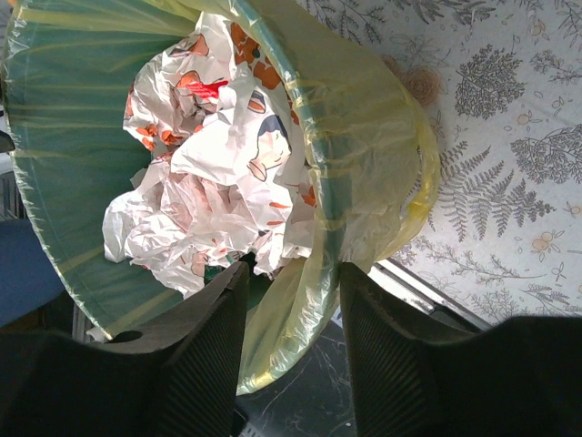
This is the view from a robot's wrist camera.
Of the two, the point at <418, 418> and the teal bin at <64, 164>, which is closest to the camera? the point at <418, 418>
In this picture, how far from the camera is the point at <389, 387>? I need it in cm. about 6.8cm
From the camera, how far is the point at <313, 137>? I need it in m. about 0.120m
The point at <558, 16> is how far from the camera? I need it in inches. about 11.2in
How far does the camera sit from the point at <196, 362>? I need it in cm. about 7.2cm
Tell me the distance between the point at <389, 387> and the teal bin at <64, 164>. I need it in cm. about 28.8cm
